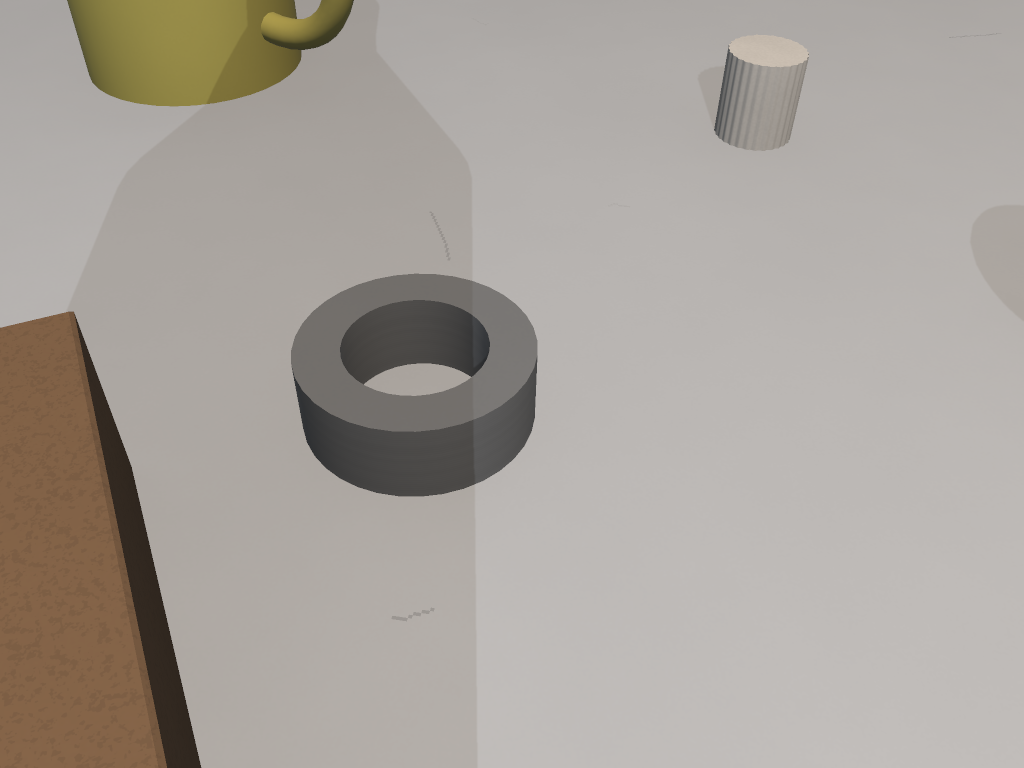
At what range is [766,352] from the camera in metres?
0.232

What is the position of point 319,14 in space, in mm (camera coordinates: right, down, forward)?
(-63, -121, 309)

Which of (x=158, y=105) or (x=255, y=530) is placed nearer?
(x=255, y=530)

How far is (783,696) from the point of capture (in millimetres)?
163

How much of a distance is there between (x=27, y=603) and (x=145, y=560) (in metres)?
0.040

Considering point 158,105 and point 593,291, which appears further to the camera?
point 158,105

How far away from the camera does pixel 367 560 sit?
7.23 inches

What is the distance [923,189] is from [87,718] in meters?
0.271

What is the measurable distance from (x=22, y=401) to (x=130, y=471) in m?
0.042

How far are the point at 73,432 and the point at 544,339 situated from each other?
0.117 m

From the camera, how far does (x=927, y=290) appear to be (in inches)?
9.94

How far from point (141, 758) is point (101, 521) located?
0.038 m

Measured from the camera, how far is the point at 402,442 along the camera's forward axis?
0.185 m

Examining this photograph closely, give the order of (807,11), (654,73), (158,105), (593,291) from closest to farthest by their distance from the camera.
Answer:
(593,291), (158,105), (654,73), (807,11)

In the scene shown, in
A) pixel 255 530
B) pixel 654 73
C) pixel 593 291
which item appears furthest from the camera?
pixel 654 73

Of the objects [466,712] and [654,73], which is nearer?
[466,712]

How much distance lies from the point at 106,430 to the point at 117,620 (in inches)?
2.03

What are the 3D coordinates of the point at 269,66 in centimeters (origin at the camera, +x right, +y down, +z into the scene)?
(-8.6, -11.2, 33.4)

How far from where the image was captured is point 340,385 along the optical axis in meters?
0.193

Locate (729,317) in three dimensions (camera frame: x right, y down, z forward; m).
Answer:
(0.056, -0.017, 0.242)

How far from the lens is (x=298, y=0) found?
0.400 m

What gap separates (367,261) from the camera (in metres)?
0.258

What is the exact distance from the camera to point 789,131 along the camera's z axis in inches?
12.18
